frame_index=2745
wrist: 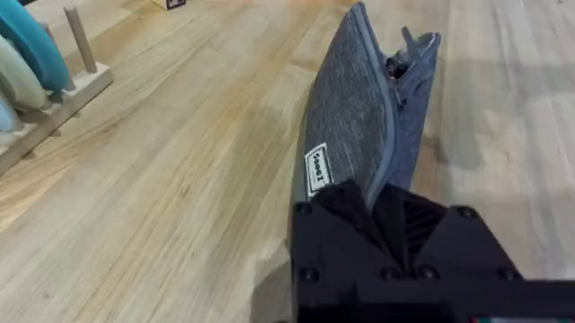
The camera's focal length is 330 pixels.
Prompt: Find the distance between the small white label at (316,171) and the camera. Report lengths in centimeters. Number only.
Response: 23.3

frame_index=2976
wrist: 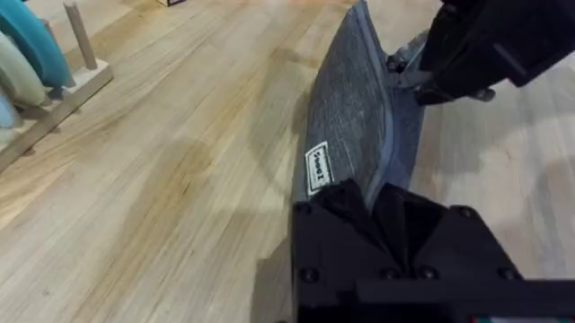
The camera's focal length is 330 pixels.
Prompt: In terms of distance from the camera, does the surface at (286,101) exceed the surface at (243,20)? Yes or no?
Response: no

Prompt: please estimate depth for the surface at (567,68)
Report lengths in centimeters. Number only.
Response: 48.9

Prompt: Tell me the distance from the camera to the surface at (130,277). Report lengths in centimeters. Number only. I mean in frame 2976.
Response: 20.2

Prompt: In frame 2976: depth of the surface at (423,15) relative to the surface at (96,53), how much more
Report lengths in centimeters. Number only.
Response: 18.9

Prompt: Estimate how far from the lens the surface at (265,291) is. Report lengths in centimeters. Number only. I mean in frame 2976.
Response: 21.3

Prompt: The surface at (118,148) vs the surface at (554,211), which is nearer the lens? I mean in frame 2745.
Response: surface at (118,148)

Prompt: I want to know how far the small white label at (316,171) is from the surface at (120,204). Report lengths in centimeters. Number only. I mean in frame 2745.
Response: 14.1

